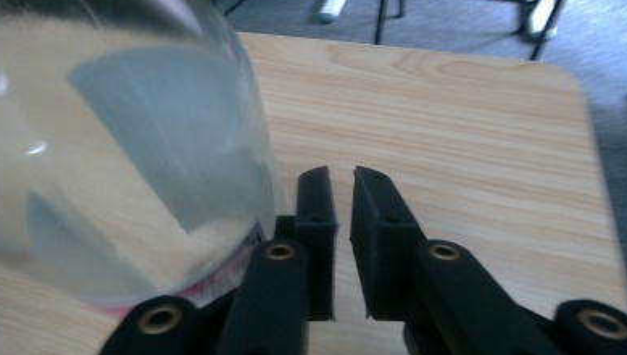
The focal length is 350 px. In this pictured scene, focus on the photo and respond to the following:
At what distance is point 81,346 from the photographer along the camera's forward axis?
6.01 inches

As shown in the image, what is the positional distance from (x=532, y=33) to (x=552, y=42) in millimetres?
75

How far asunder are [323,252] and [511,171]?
6.16 inches

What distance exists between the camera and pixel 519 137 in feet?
0.672

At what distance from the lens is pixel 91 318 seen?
0.523 feet

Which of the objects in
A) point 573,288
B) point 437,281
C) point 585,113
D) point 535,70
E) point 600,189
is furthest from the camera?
point 535,70

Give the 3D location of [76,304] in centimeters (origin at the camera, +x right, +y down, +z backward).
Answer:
(-11.4, 6.1, -16.4)

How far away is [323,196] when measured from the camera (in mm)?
89

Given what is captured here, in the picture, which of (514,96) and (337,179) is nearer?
(337,179)

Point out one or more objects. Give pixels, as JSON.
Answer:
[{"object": "bottle", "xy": [126, 150]}]

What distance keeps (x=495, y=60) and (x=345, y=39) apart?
112.2cm

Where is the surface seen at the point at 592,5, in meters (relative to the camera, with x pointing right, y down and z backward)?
(0.993, -0.612, -1.273)

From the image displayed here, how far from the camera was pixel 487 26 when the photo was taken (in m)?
1.253

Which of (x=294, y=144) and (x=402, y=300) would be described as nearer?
(x=402, y=300)

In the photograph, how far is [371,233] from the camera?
0.080 m

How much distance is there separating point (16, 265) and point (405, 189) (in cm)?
20.8

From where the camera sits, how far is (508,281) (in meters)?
0.158

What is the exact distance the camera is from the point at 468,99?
0.225 m
